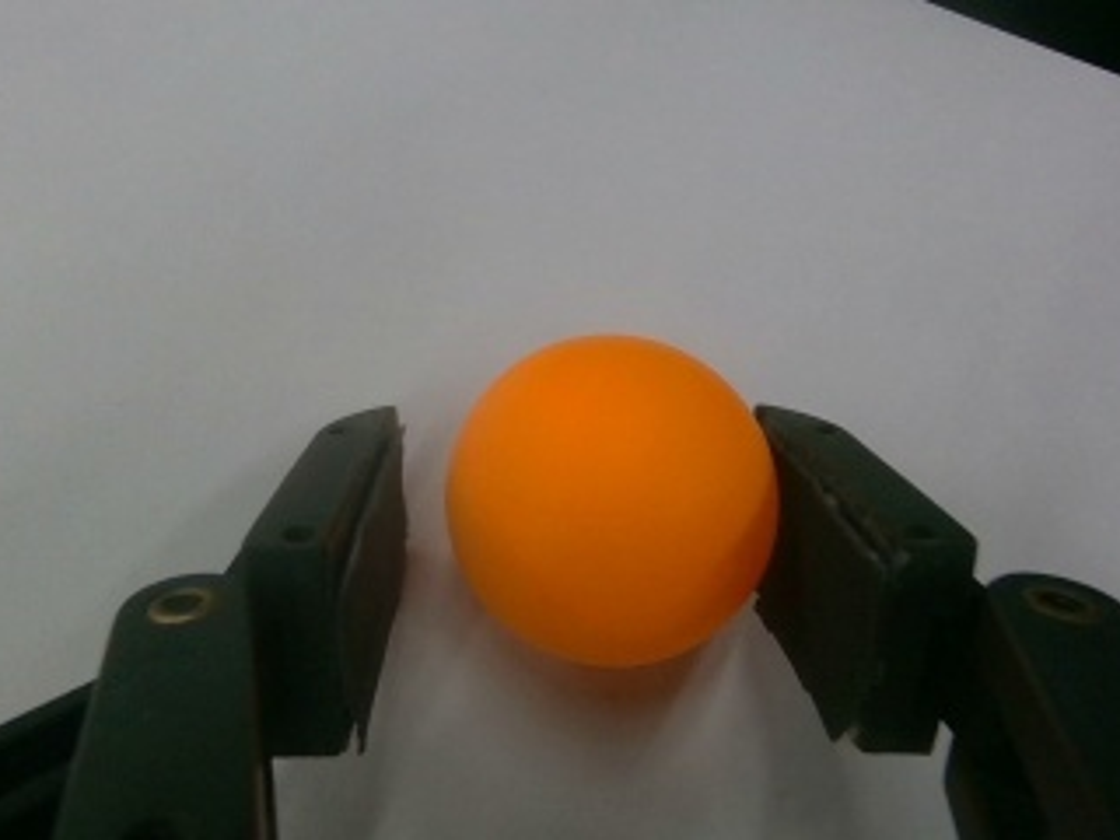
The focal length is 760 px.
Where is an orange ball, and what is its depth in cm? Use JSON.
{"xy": [610, 467], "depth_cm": 7.1}
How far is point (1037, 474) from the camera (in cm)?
12.6
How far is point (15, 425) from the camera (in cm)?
11.2
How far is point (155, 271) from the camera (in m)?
0.130
